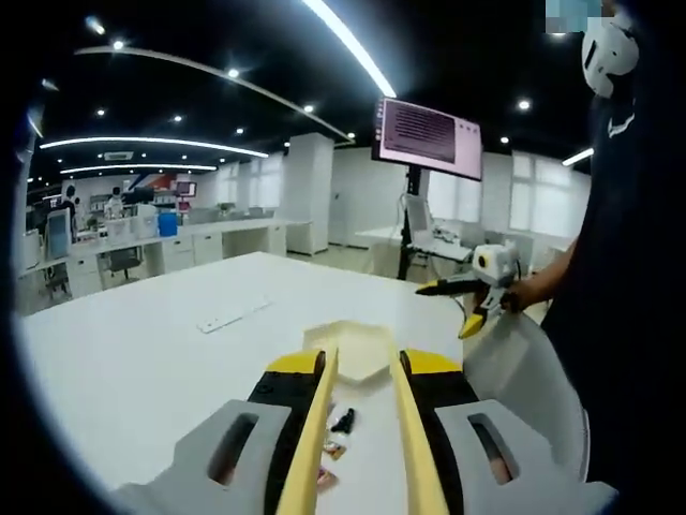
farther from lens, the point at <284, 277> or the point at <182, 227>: The point at <182, 227>
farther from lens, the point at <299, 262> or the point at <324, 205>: The point at <324, 205>
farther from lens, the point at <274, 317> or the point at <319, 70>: The point at <319, 70>
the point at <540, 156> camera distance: 3.36 metres
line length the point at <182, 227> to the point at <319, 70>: 2.82 metres
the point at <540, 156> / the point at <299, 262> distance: 5.18 metres
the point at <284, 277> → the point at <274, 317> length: 0.36 metres
